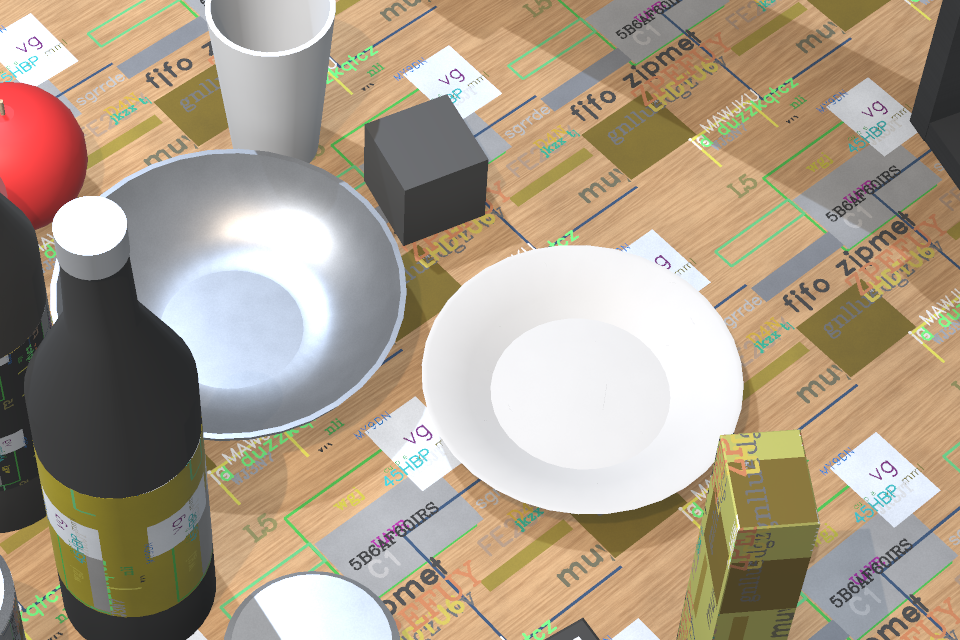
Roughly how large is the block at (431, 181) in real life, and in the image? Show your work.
Actual size ≈ 6.9 cm
Opposite edges: (403, 110), (449, 228)
Size in the image = √((449 − 403)² + (228 − 110)²) = 127 px
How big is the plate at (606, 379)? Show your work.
Actual size ≈ 16.6 cm
Opposite edges: (422, 379), (742, 379)
Size in the image = 742 − 422 = 320 px
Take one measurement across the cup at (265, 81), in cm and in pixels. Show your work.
Actual size ≈ 5.7 cm
Opposite edges: (219, 81), (326, 81)
Size in the image = 326 − 219 = 107 px
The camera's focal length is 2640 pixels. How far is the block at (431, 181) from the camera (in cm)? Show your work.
Distance = focal length × actual size / size in the image = 2640 × 6.9 / 127 = 143.4 cm
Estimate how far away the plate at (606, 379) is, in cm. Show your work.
Distance = focal length × actual size / size in the image = 2640 × 16.6 / 320 = 137.0 cm
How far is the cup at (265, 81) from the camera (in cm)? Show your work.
Distance = focal length × actual size / size in the image = 2640 × 5.7 / 107 = 140.6 cm
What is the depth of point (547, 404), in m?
1.38
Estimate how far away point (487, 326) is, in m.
1.40
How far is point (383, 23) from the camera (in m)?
1.53
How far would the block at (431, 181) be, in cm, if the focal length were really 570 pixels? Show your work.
Distance = focal length × actual size / size in the image = 570 × 6.9 / 127 = 31.0 cm
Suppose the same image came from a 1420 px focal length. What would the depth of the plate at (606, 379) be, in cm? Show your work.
Distance = focal length × actual size / size in the image = 1420 × 16.6 / 320 = 73.7 cm
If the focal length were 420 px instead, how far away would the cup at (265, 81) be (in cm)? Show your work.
Distance = focal length × actual size / size in the image = 420 × 5.7 / 107 = 22.4 cm
